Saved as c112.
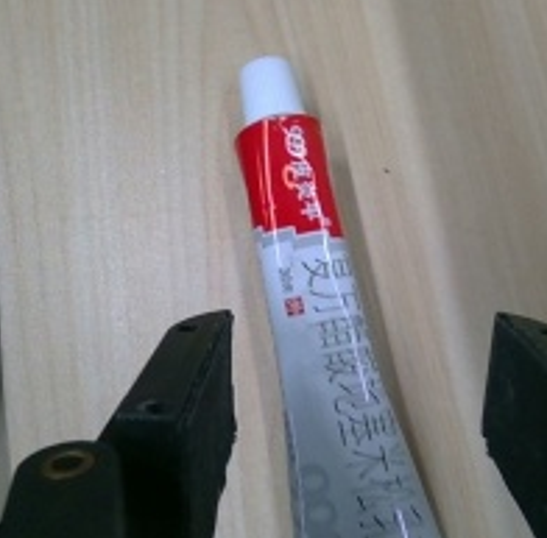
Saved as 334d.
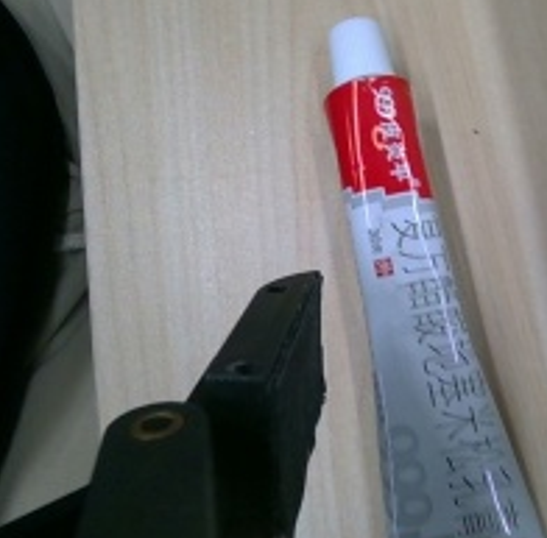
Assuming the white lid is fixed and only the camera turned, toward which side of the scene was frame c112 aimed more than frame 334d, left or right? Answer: Right.
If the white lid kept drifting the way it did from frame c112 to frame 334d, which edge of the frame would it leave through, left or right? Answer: Right.
